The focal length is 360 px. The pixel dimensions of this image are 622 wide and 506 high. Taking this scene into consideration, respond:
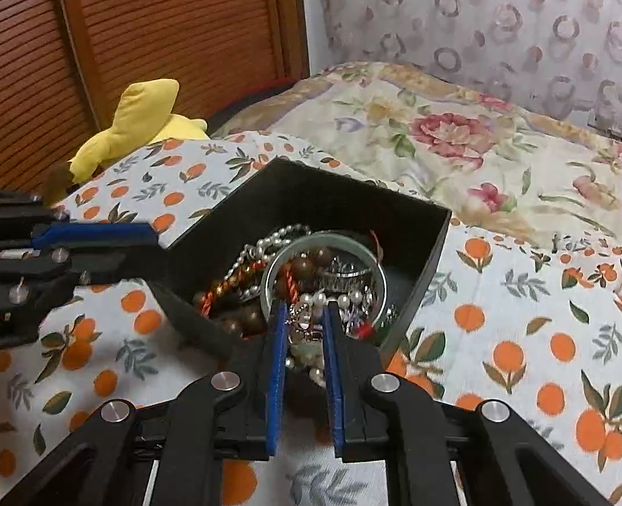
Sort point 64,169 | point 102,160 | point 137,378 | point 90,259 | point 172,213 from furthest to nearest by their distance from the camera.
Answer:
point 102,160 → point 64,169 → point 172,213 → point 137,378 → point 90,259

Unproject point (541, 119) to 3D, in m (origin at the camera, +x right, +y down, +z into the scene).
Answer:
(0.790, -0.436, 0.965)

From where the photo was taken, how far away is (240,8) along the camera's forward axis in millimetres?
922

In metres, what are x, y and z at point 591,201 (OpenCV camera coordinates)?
(0.701, -0.112, 0.682)

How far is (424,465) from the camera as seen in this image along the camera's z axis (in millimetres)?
57

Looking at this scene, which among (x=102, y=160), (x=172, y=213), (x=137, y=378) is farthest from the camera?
(x=102, y=160)

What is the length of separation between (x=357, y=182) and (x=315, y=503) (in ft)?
0.607

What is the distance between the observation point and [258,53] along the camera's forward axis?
107.7 cm

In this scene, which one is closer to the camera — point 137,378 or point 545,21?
point 137,378

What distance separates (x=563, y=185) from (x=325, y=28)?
1.803 metres

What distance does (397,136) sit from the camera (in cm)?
91.6

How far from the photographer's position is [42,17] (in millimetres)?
487

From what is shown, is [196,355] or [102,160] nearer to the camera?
[196,355]

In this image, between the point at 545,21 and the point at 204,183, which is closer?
the point at 204,183

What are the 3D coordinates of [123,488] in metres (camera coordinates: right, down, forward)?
(-0.037, 0.049, 0.054)

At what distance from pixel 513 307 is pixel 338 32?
2.180 meters

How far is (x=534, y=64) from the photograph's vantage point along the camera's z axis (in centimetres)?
138.6

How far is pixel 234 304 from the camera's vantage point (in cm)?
22.4

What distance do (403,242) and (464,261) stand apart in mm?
58

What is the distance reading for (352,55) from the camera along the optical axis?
77.20 inches

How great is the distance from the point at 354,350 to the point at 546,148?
1.069 metres

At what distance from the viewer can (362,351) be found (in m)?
0.099

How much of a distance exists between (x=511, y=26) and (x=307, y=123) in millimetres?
1355
